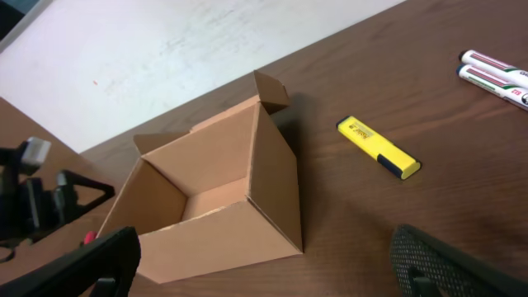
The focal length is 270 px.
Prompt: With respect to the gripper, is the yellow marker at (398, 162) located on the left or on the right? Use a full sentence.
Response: Aligning the TCP with the yellow marker at (398, 162) requires a shift to the right.

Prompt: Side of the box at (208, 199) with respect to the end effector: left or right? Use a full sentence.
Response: To center on the box at (208, 199), the arm must translate left.

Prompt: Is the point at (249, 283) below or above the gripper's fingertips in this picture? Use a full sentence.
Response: In the picture, the point at (249, 283) is below the gripper's fingertips.

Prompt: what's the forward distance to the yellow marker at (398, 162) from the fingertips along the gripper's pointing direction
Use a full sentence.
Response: Looking down the gripper's axis, the fingertips are behind the yellow marker at (398, 162) by 15.3 cm.

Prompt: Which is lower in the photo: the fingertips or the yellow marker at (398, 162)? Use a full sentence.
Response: The fingertips are lower in the photo.

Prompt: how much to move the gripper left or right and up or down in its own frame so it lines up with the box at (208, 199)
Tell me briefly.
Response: Go 8.0 cm to the left and 16.1 cm down.

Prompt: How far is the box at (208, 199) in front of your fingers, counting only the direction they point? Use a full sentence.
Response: The gripper's remaining advance to be level with the box at (208, 199) is 25.3 cm.

